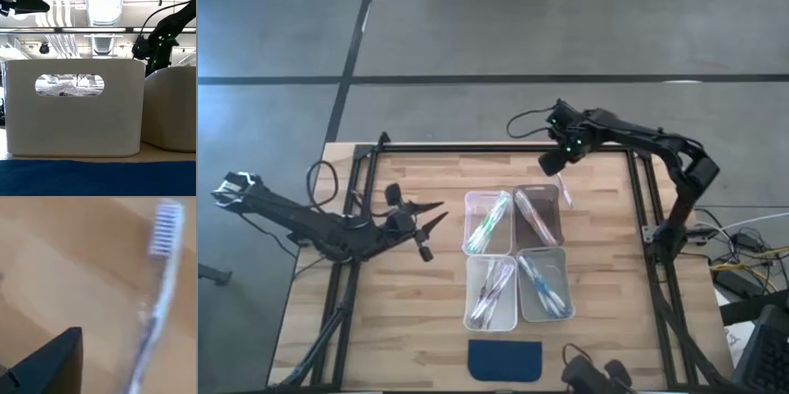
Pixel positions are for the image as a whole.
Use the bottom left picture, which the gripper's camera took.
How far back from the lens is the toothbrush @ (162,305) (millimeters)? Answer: About 203 mm.
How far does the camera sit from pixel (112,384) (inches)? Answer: Its depth is about 8.5 in.
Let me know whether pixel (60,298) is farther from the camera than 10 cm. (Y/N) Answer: Y
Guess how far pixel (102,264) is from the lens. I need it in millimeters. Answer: Estimated at 210 mm.
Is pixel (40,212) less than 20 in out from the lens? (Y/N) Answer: Y
